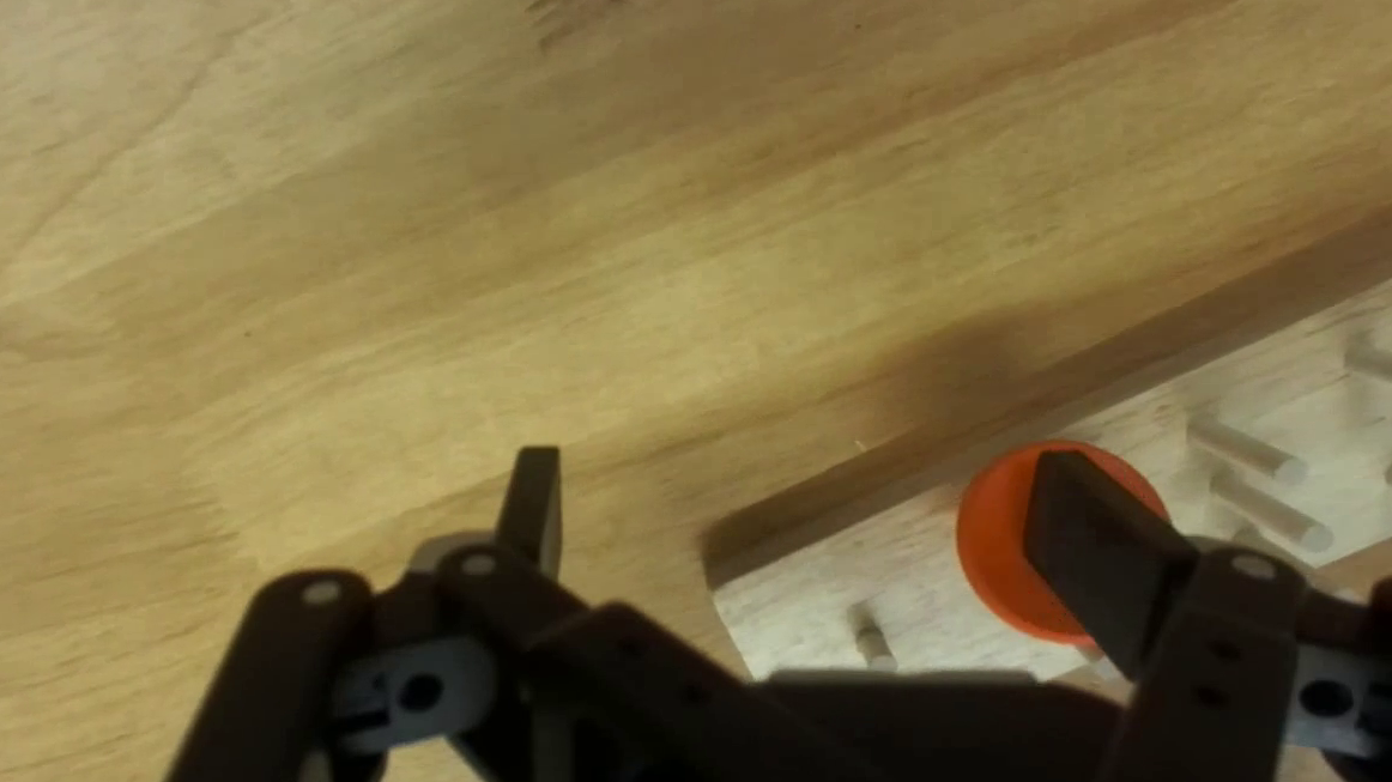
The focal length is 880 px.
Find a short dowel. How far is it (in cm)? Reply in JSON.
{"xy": [1224, 441], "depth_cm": 17.6}
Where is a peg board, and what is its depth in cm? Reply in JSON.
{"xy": [1277, 389], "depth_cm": 18.1}
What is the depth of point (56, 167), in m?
0.185
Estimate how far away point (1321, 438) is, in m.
0.184
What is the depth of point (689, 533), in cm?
20.2
